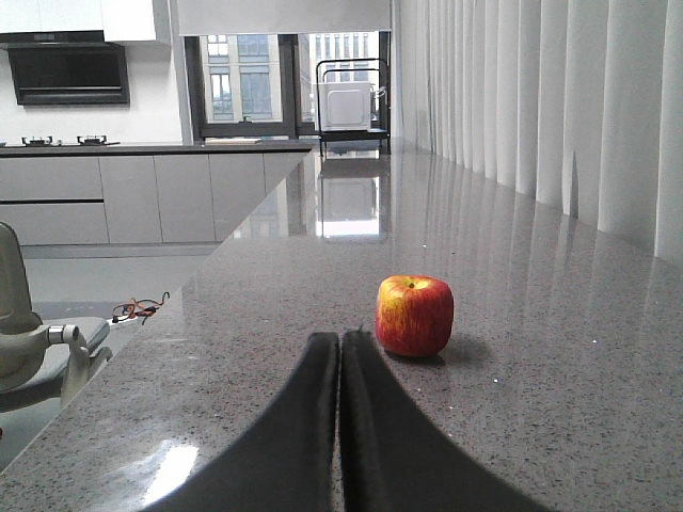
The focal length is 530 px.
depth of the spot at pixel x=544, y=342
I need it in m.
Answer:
0.489 metres
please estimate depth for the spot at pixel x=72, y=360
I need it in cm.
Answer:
130.3 centimetres
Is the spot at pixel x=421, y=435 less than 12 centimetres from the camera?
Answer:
yes
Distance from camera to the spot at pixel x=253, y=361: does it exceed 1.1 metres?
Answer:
no
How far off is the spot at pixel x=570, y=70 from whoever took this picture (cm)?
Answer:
100.7 centimetres
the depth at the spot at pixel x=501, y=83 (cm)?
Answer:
145.1 centimetres
